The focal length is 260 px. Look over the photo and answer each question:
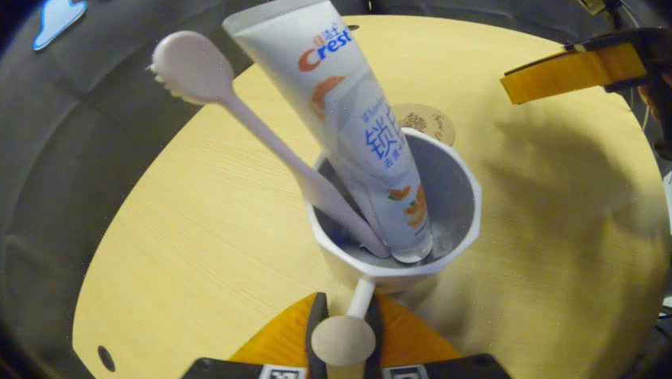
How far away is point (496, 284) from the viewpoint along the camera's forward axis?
19.5 cm

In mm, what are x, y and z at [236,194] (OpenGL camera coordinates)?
(-129, -7, -310)

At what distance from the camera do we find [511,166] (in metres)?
0.256

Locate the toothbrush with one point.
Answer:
(254, 124)

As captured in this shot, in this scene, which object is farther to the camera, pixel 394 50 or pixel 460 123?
pixel 394 50

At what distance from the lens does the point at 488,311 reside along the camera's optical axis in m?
0.183

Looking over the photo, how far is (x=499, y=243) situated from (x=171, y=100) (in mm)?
593

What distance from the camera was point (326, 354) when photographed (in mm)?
81

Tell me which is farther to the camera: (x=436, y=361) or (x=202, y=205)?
(x=202, y=205)

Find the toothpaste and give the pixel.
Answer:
(350, 121)

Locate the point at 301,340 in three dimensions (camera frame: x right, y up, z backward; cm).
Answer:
(-1.5, -7.5, -9.1)

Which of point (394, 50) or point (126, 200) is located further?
point (394, 50)

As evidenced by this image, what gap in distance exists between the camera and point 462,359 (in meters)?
0.064

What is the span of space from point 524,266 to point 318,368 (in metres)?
0.235

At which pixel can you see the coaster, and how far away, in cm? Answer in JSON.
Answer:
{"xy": [429, 121], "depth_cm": 31.4}

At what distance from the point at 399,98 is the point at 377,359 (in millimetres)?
366

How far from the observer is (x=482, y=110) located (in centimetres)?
30.9

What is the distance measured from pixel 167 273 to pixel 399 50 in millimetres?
586

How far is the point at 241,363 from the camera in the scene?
0.218 ft

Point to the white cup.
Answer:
(453,217)

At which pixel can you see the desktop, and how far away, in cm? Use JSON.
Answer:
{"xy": [202, 217], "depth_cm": 30.0}

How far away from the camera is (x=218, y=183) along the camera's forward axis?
12.81 inches
